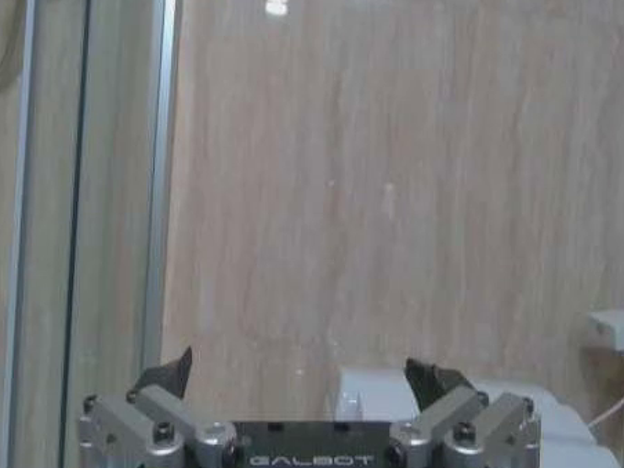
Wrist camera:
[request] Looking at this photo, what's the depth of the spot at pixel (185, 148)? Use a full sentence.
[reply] From the viewpoint of this photo, the spot at pixel (185, 148) is 92.6 centimetres away.
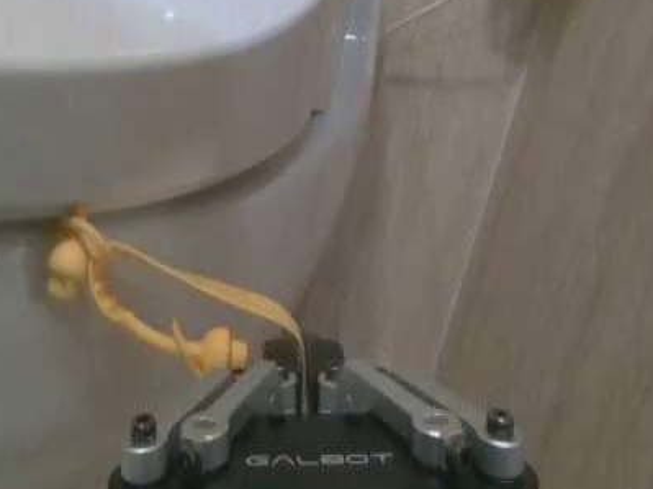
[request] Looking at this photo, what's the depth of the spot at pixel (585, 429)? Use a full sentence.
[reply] From the viewpoint of this photo, the spot at pixel (585, 429) is 54.3 centimetres away.
